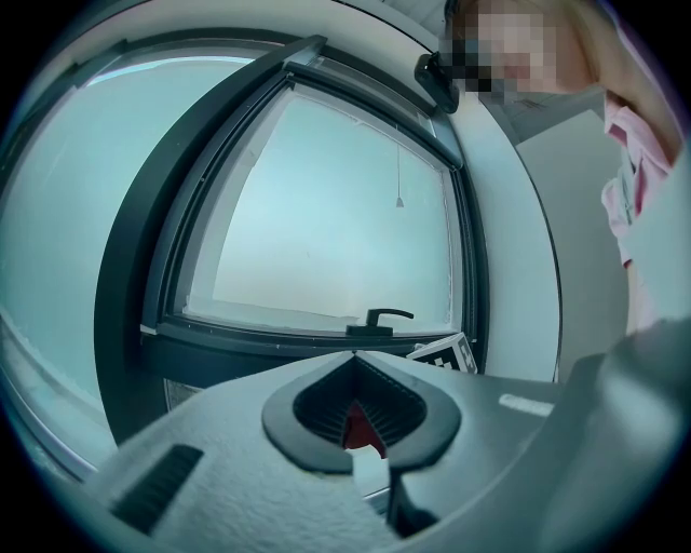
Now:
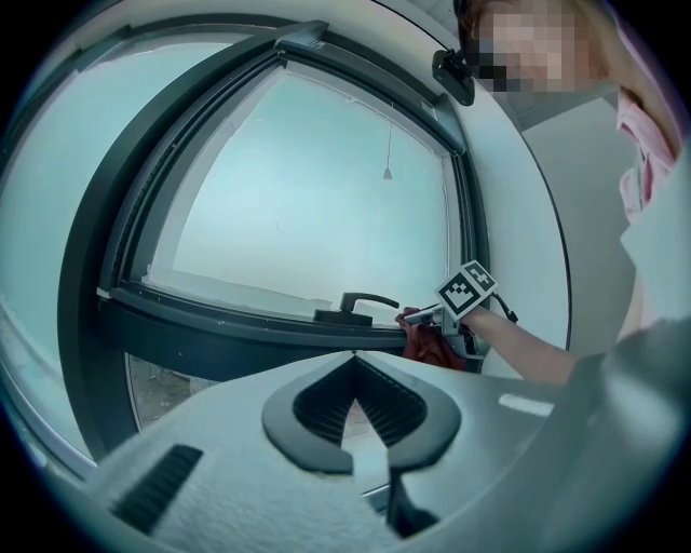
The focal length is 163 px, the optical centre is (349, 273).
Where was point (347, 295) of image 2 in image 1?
[371, 311]
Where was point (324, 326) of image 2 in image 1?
[355, 339]
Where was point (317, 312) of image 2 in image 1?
[348, 327]
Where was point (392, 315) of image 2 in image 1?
[409, 325]
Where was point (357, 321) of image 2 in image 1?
[381, 332]
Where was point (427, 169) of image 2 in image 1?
[428, 186]
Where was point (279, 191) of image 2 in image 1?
[305, 222]
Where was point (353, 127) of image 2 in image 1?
[362, 152]
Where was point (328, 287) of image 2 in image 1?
[354, 305]
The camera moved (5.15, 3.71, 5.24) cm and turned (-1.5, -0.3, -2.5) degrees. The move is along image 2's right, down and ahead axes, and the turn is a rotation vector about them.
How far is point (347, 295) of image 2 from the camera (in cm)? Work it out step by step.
In image 1: (371, 311)
Lens distortion: small
Without the rotation = (371, 311) rotated by (1.5, 0.3, 2.5) degrees = (370, 307)
Disparity in x = 370 - 347 = 23 px
Pixels from centre = 370 - 349 = 21 px
Depth = (focal length * move right - pixels from centre * move ahead) / disparity = (163 * 5.15 - 21 * 5.24) / 23 = (839.45 - 110.04) / 23 = 729.41 / 23 = 31.7 cm
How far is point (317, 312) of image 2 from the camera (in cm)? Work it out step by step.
In image 1: (348, 327)
Lens distortion: small
Without the rotation = (348, 327) rotated by (1.5, 0.3, 2.5) degrees = (347, 322)
Disparity in x = 347 - 317 = 30 px
Pixels from centre = 347 - 349 = -2 px
Depth = (focal length * move right - pixels from centre * move ahead) / disparity = (163 * 5.15 - (-2) * 5.24) / 30 = (839.45 - (-10.48)) / 30 = 849.93 / 30 = 28.3 cm
